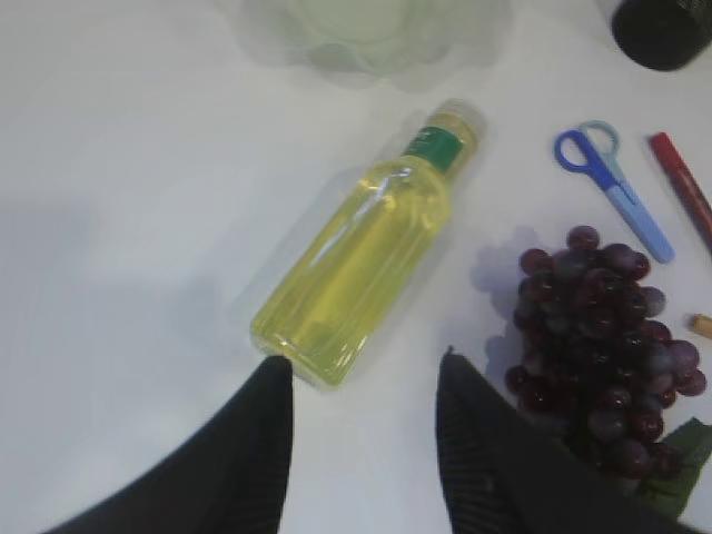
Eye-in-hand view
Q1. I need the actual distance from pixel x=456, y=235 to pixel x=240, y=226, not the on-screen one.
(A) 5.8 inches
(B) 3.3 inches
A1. A

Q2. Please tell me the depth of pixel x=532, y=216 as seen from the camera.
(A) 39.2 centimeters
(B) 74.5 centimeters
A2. A

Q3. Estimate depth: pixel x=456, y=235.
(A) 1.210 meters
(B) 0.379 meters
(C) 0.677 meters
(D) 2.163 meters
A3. B

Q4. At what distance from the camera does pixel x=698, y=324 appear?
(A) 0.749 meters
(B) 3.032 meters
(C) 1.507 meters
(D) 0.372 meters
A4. D

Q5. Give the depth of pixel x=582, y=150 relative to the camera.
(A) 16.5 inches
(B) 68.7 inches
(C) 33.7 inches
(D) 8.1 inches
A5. A

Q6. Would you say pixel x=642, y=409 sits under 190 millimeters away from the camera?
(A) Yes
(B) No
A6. B

